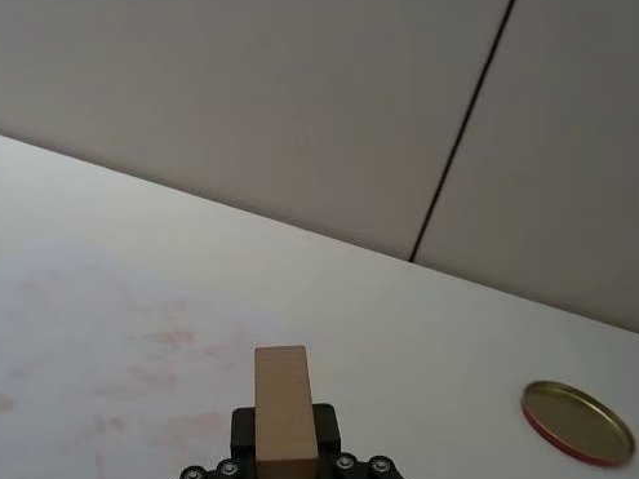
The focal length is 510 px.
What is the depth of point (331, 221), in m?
0.469
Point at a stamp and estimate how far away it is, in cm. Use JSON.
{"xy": [283, 397], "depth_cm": 16.1}
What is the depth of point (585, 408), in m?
0.321
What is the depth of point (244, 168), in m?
0.467
